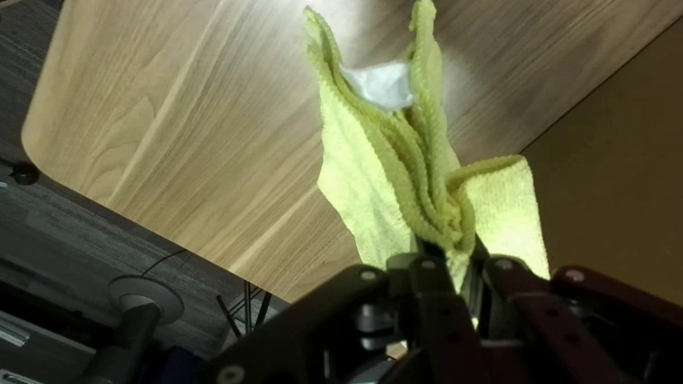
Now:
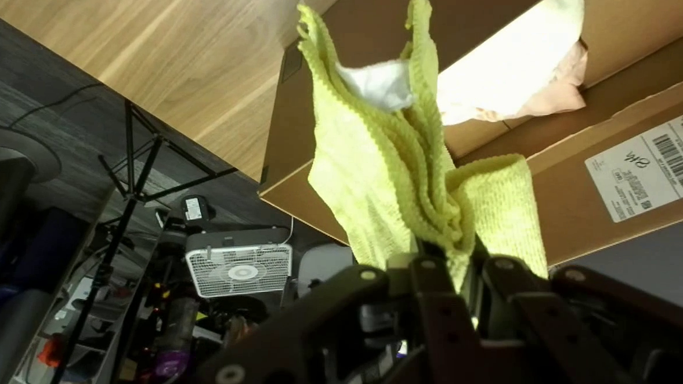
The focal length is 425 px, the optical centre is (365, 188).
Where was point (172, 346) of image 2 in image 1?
out of view
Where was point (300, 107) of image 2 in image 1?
hidden
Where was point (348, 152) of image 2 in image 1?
moved
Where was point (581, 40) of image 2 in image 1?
out of view
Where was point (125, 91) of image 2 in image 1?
[255, 279]
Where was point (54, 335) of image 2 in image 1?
out of view
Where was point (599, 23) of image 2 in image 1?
out of view
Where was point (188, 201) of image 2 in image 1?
hidden
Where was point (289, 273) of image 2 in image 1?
out of view
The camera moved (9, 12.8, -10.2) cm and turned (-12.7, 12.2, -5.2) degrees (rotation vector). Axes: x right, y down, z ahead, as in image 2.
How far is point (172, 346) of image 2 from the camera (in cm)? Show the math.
Same point in image 1: out of view, so can't triangulate
Depth by eye: about 222.4 cm
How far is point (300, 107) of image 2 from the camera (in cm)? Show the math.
Same point in image 1: hidden, so can't triangulate
Depth by eye: about 46.9 cm
